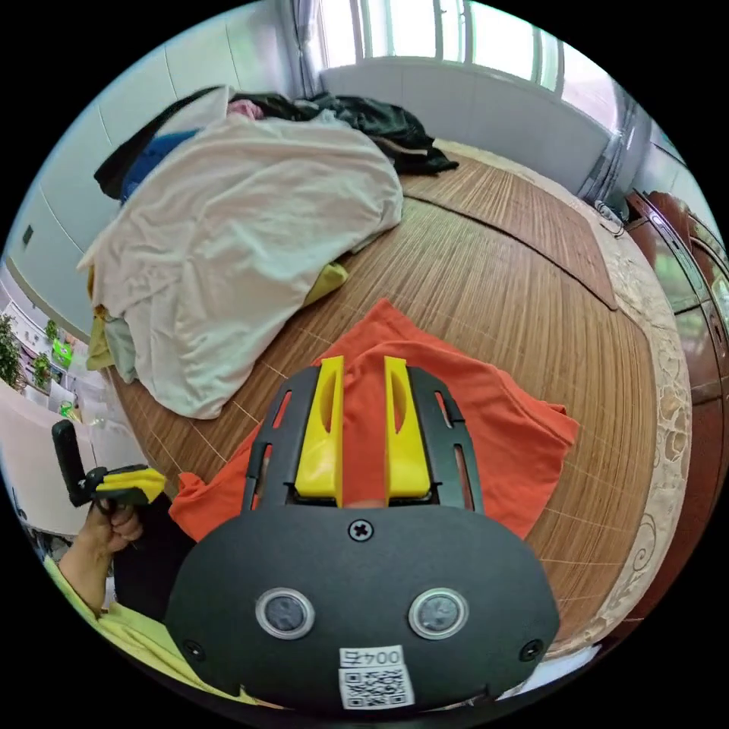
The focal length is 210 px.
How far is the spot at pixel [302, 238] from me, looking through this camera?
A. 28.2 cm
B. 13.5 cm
A
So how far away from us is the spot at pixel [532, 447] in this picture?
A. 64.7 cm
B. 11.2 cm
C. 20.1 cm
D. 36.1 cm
C
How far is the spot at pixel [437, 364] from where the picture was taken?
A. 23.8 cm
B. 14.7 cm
A
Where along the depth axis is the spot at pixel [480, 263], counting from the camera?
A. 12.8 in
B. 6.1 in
A
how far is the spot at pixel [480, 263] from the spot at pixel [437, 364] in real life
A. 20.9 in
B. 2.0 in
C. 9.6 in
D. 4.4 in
C
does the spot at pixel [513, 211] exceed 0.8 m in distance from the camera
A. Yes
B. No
B
